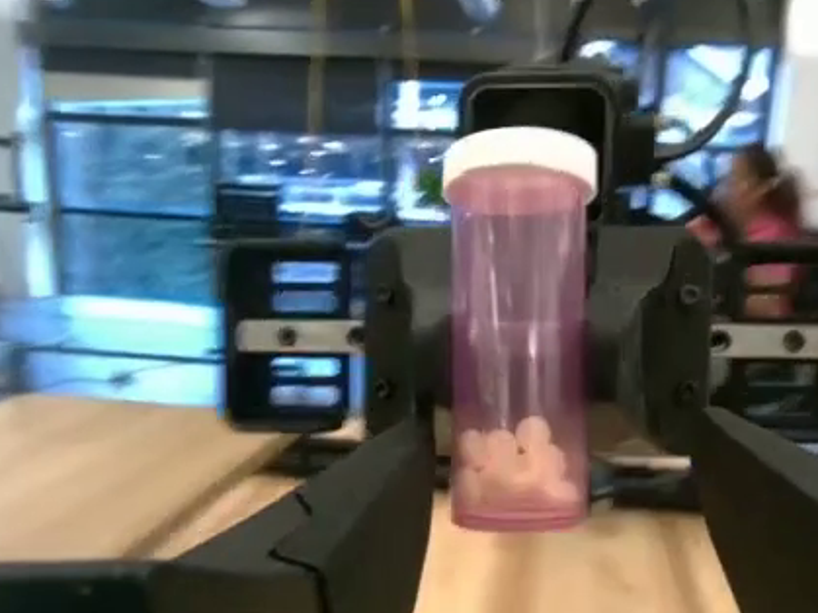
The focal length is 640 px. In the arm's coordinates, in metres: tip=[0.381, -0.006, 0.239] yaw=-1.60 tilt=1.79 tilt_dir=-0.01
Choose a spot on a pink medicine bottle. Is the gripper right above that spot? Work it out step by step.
Pink medicine bottle: at (518, 342)
Spot straight below the gripper: (562, 438)
Error right in the picture ≈ -0.010 m
Error up in the picture ≈ -0.012 m (measured parallel to the ground, though from here the point appears above the landing spot)
Picture right, in the arm's axes = (cos(yaw), sin(yaw)) = (cos(-1.60), sin(-1.60)) = (-0.029, -1.000)
Picture up, in the arm's axes = (-sin(yaw), cos(yaw)) = (1.000, -0.029)
Move = error right × picture right + error up × picture up = -0.010 × (-0.029, -1.000) + (-0.012) × (1.000, -0.029) = (-0.012, 0.010) m
Target = tip + move = (0.381, -0.006) + (-0.012, 0.010) = (0.369, 0.004) m
Distance to move = √((-0.012)² + 0.010²) = 0.016 m
Lined up (within 0.02 m)? 0.016 < 0.02, so yes
